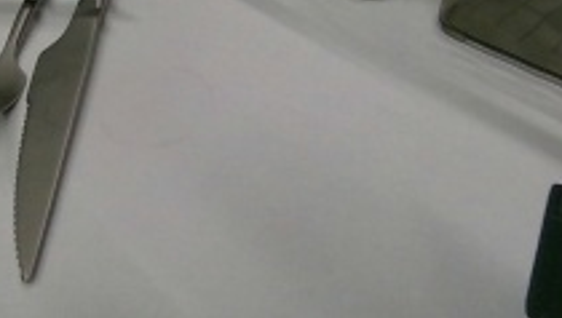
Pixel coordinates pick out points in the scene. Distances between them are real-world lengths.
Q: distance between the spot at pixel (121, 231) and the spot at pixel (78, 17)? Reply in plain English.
A string stretched from the spot at pixel (121, 231) to the spot at pixel (78, 17) would measure 0.105m.
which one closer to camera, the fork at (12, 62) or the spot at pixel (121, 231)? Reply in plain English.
Comparing the fork at (12, 62) with the spot at pixel (121, 231), the nearer to the camera is the spot at pixel (121, 231).
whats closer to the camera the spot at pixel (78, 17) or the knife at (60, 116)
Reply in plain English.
Of the two, the spot at pixel (78, 17) and the knife at (60, 116), the one nearest the camera is the knife at (60, 116).
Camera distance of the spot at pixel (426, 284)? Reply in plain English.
The depth at the spot at pixel (426, 284) is 0.150m.
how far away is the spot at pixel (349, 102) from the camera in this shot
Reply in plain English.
From the lens, the spot at pixel (349, 102) is about 0.192m away.
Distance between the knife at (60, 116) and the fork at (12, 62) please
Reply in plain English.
The direct distance between the knife at (60, 116) and the fork at (12, 62) works out to 0.041m.
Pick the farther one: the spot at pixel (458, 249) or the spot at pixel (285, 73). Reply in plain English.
Measured from the camera, the farther of the spot at pixel (458, 249) and the spot at pixel (285, 73) is the spot at pixel (285, 73).
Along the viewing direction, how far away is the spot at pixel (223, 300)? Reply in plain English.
The range from the camera to the spot at pixel (223, 300) is 0.147m.
